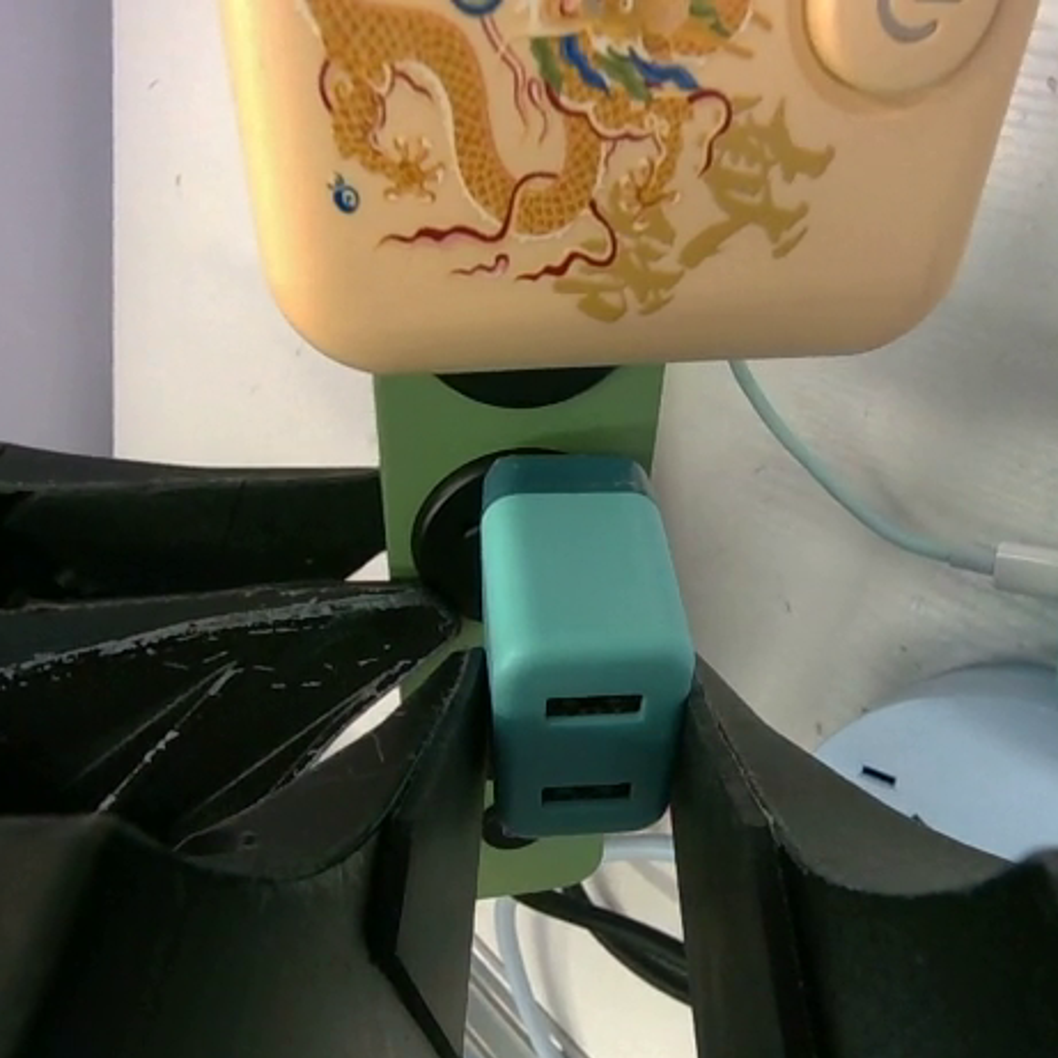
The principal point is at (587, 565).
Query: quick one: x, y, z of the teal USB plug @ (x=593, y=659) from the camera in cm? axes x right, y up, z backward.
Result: (0.1, -1.2, -11.4)
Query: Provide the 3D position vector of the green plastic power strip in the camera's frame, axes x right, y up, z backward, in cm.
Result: (-2.4, 2.1, -14.1)
